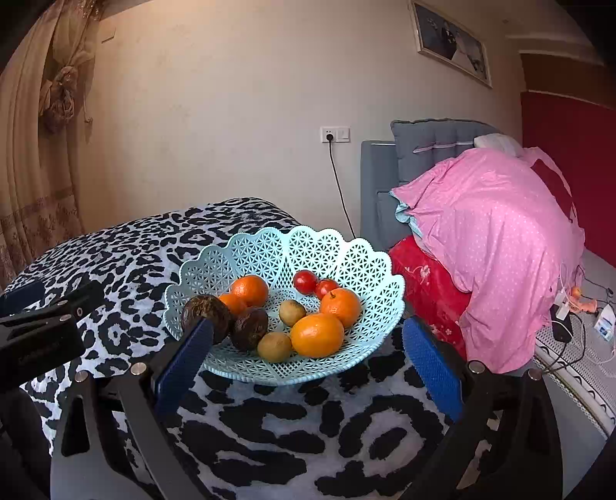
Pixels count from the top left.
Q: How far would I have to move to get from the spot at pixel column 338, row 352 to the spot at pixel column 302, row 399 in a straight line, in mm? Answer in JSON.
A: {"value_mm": 49}
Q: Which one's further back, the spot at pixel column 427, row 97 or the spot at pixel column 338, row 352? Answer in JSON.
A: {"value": "spot at pixel column 427, row 97"}
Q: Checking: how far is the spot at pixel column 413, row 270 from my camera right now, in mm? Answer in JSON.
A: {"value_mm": 1039}
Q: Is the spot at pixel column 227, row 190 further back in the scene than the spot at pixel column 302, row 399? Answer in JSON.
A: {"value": true}
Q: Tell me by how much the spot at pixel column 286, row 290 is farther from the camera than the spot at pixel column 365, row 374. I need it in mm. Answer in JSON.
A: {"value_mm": 109}
